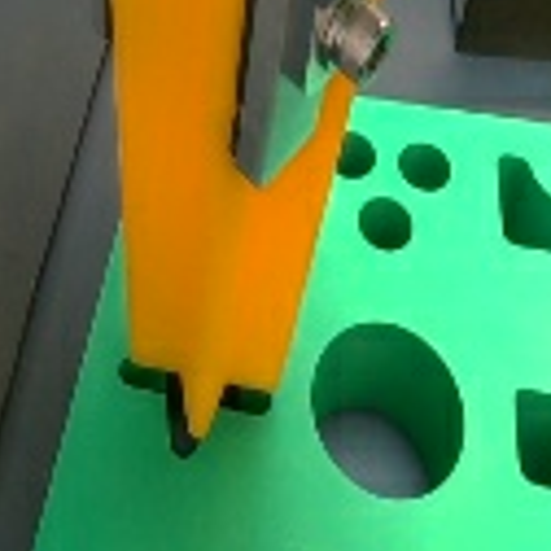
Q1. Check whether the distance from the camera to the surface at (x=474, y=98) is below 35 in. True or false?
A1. True

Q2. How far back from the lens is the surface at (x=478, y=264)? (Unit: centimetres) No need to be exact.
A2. It's about 29 cm away.

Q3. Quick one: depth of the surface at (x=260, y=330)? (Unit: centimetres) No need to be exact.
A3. The camera is 21 cm from the surface at (x=260, y=330).

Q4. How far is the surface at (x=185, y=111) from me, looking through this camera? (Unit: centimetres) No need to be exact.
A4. Roughly 15 cm.

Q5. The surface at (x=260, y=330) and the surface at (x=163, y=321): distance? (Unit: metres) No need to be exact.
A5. About 0.03 m apart.

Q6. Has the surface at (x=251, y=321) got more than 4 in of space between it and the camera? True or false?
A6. True

